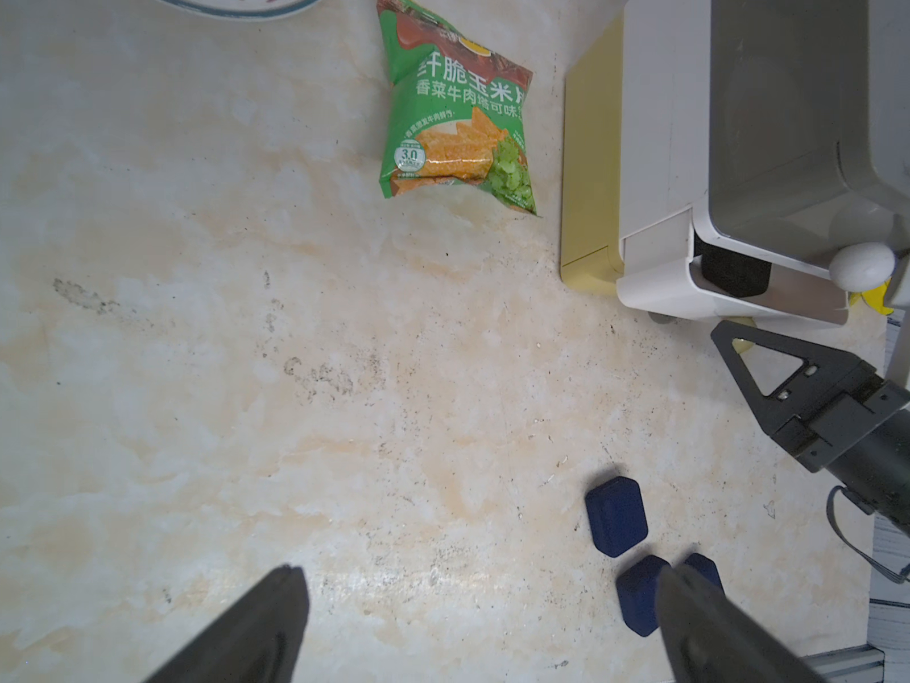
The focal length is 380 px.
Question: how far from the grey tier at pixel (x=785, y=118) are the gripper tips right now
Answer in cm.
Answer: My estimate: 25.6 cm.

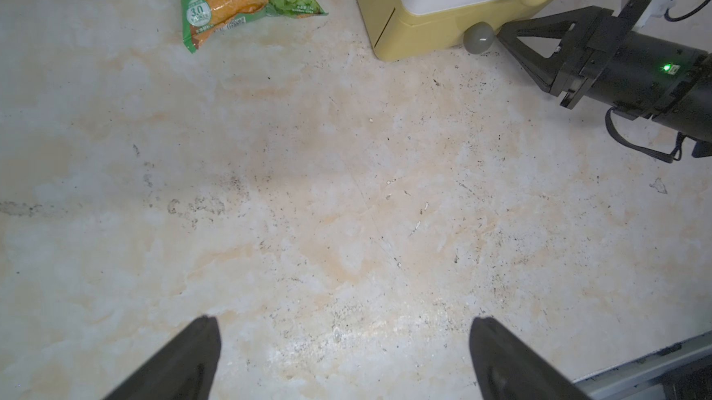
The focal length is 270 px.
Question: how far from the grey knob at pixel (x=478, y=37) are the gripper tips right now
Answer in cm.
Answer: My estimate: 28.4 cm.

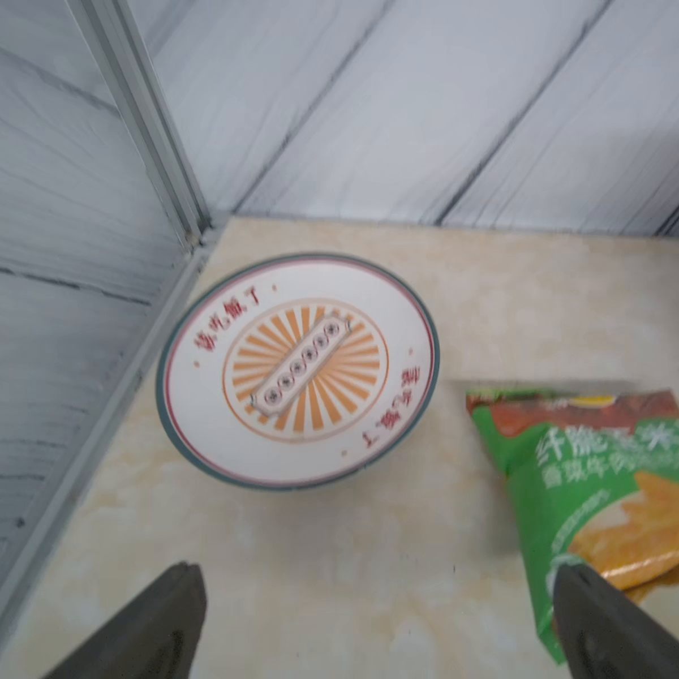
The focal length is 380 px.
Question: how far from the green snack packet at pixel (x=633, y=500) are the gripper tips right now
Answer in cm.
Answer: My estimate: 14.7 cm.

